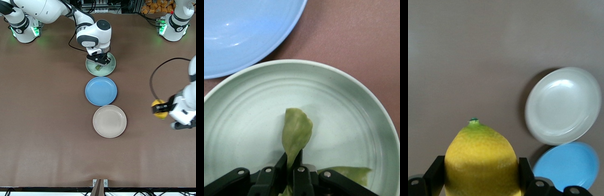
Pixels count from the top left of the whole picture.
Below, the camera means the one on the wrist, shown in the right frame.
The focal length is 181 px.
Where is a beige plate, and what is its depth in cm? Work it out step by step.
Position in the image: (563, 105)
Endpoints: (533, 136), (593, 76)
Span in the image = √((593 − 533)² + (136 − 76)²) = 85 px
Real span ≈ 20.9 cm
Distance = focal length × real span ÷ span in the image = 181 × 20.9 ÷ 85 = 44.5 cm
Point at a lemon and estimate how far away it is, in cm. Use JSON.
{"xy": [481, 167], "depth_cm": 12.1}
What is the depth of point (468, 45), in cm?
39.4
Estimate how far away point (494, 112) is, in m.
0.444
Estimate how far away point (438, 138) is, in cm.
43.6
